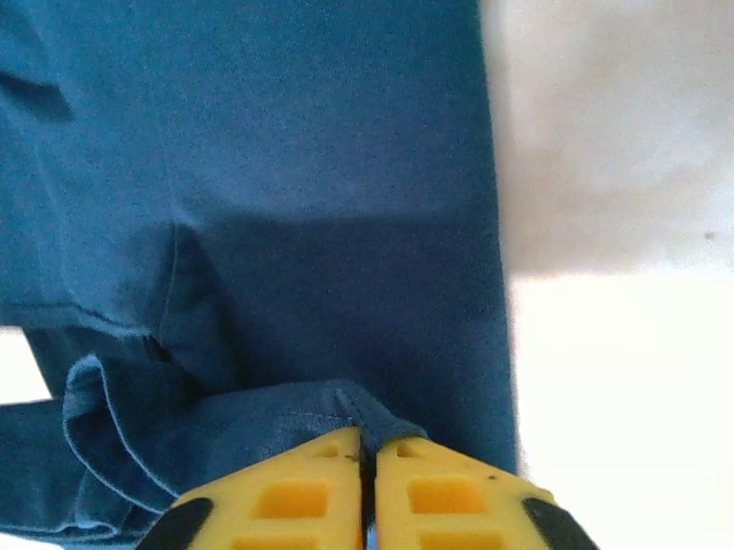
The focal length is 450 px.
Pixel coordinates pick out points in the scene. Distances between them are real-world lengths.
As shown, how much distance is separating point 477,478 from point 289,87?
9.5cm

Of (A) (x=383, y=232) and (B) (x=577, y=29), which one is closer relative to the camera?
(B) (x=577, y=29)

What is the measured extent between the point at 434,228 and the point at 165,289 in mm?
96

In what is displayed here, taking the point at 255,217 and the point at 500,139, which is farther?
the point at 255,217

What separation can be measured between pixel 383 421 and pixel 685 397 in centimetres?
7.1

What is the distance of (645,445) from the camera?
11.1 centimetres

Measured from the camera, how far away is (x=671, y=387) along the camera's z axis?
104 millimetres

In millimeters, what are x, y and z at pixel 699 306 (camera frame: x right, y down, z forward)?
(71, 6, 95)

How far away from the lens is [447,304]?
115 mm

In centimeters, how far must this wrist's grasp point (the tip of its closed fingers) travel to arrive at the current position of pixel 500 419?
4.7

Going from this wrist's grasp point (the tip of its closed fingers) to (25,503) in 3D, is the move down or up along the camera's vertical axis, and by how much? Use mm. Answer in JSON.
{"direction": "down", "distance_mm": 39}

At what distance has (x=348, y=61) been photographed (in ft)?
0.335

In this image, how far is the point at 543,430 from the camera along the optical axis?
12.2cm

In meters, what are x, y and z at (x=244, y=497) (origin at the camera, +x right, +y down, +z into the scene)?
(-0.018, 0.032, 0.065)

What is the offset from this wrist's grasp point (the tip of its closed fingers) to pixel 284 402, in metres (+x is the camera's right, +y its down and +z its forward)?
(-0.024, -0.001, 0.034)

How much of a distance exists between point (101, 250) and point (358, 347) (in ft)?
0.337

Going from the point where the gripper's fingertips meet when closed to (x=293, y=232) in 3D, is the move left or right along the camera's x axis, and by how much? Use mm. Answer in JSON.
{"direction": "left", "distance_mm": 21}

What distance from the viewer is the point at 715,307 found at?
3.71 inches

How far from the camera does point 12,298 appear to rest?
0.198 metres

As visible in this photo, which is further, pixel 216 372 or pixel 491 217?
pixel 216 372

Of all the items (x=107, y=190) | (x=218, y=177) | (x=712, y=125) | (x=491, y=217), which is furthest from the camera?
(x=107, y=190)

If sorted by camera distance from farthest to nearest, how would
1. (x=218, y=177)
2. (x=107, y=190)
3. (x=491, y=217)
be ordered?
(x=107, y=190) > (x=218, y=177) > (x=491, y=217)

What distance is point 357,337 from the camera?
12.8 centimetres

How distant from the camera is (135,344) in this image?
0.170 m

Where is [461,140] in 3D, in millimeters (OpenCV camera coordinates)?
(21, -31, 101)

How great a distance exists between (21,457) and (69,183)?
3.92 inches

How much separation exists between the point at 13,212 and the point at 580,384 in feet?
0.694
